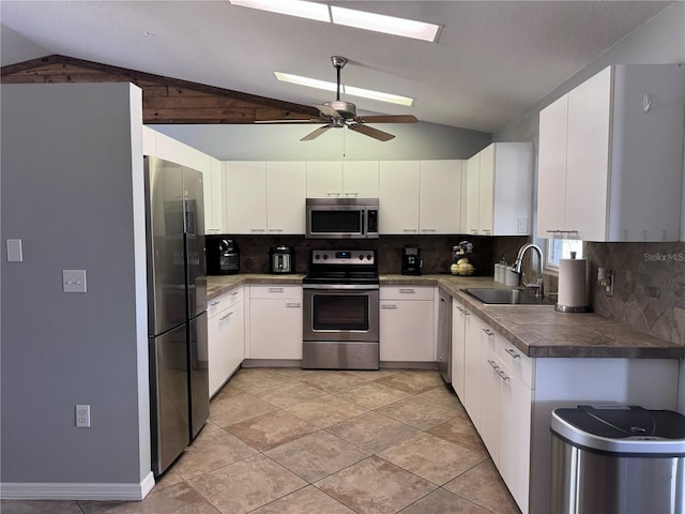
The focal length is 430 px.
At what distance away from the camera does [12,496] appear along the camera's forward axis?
2195 mm

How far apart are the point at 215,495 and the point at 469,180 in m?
3.47

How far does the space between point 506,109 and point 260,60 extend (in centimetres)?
211

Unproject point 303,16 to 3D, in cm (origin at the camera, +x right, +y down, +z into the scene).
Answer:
(-23, -141, 250)

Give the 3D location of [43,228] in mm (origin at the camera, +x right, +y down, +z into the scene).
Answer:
(-1503, -143, 2139)

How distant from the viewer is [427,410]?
3262 mm

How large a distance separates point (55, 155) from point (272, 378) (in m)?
2.60

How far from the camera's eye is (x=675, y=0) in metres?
1.79

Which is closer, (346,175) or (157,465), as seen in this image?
(157,465)

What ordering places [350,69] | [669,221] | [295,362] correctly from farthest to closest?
1. [295,362]
2. [350,69]
3. [669,221]

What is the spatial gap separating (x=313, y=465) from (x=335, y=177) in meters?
2.82

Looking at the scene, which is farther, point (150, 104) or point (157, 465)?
point (150, 104)

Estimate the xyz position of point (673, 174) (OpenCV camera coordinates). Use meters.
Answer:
(1.39, -0.35, 1.79)

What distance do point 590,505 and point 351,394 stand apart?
2.23 m

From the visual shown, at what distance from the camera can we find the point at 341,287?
409cm

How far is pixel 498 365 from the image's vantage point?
224 cm

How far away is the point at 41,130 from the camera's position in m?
2.12

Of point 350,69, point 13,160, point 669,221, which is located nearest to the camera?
point 669,221

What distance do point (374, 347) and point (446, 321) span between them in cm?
81

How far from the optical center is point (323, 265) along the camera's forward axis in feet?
15.5

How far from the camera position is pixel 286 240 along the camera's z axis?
479 cm

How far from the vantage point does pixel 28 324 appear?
2.16 metres

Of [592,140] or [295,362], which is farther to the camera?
[295,362]
